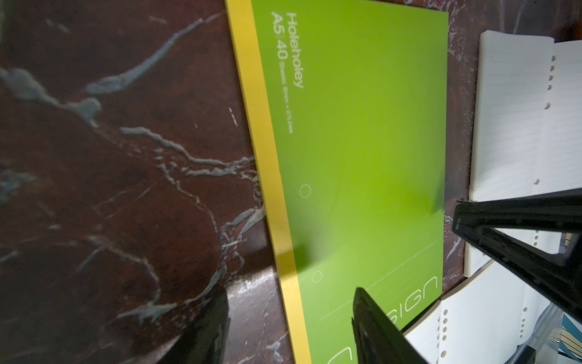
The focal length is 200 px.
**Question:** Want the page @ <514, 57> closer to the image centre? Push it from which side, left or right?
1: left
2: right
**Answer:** 2

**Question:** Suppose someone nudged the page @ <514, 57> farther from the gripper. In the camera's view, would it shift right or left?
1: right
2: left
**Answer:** 1

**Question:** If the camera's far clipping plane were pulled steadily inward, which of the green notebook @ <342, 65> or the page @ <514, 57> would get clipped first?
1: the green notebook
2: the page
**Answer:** 2

